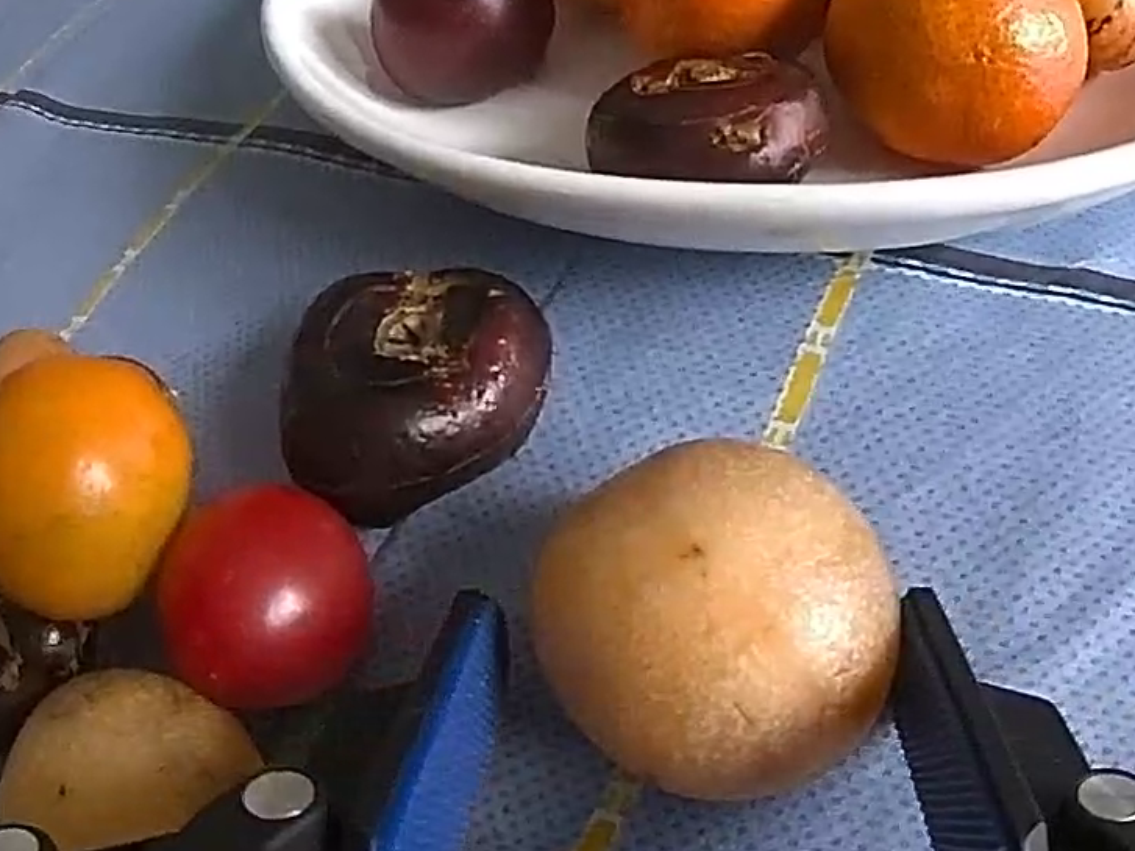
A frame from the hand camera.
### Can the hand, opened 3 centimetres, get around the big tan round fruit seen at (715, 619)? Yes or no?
No.

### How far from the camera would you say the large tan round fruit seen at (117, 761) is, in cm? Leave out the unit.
9.6

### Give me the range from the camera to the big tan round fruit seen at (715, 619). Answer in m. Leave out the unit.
0.104

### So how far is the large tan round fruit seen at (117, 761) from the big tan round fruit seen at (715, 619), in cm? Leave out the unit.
7.7

